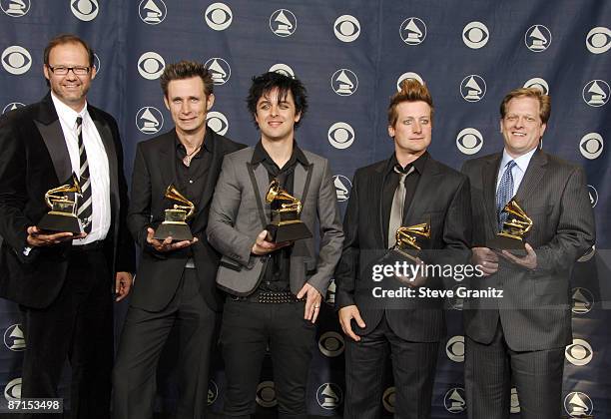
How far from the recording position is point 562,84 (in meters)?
3.93

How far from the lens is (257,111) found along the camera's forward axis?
2969mm

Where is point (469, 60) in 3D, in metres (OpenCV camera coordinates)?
(0.96, -0.88, 3.94)

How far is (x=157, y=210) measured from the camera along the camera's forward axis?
2.98m

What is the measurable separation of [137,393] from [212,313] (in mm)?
501

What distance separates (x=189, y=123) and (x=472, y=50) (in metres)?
1.87

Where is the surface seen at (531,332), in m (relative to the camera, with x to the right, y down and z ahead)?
(0.94, 0.51, 2.80)

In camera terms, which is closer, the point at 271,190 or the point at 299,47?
the point at 271,190

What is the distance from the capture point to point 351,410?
297 cm

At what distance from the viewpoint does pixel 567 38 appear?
391cm

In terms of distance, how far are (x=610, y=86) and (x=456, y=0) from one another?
1022mm

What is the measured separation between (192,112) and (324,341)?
1.69 m

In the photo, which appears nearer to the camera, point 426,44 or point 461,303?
point 461,303

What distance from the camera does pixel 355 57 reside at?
3926 mm

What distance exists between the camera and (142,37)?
151 inches

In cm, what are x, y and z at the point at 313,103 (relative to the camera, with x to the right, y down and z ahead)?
(5, -62, 392)

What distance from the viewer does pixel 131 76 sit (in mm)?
3848

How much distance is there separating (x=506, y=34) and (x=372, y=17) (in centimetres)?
79

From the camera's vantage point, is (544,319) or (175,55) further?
(175,55)

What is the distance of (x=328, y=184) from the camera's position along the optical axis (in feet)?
9.80

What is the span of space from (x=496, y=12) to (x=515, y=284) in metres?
1.85
